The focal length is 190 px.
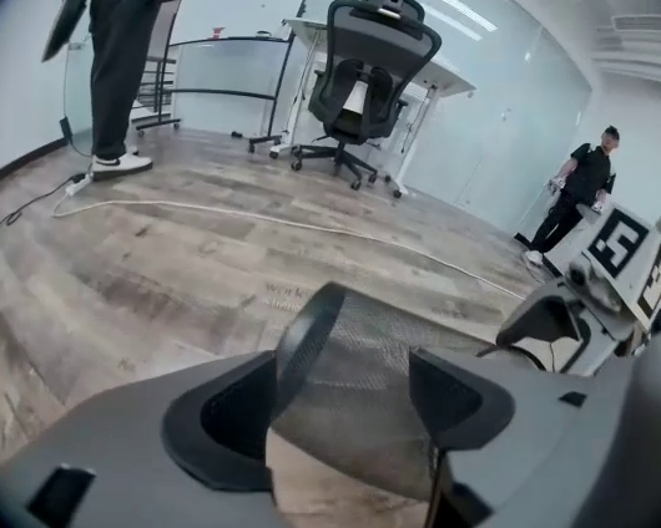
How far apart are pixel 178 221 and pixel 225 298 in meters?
0.34

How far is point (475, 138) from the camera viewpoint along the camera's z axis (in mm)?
1280

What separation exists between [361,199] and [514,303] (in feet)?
3.09

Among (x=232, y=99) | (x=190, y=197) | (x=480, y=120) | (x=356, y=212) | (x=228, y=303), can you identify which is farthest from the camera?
(x=232, y=99)

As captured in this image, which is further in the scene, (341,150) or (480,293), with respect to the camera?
(341,150)

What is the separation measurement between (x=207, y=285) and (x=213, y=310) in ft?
0.22

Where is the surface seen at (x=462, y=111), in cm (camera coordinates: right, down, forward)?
(116.9, -139.7, 116.6)

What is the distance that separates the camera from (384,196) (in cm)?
117.4

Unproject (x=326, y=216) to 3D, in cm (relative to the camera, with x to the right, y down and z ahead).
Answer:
(-1.9, -18.9, 72.5)

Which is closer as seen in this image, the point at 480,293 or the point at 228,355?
the point at 228,355

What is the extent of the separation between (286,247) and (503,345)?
20.02 inches

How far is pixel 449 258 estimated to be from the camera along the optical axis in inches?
29.80

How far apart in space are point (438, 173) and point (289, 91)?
1524 mm

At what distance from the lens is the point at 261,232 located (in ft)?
1.78

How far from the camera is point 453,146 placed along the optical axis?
4.509ft

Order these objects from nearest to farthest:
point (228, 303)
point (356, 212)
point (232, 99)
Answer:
point (228, 303)
point (356, 212)
point (232, 99)

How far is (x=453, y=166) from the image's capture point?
148.0 cm

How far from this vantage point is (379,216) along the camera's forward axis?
879mm

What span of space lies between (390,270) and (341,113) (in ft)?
2.90

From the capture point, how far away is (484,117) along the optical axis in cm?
114.0

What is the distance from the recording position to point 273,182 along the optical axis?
2.818ft

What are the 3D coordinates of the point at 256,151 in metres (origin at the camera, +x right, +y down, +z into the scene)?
(-0.571, -0.842, 1.246)
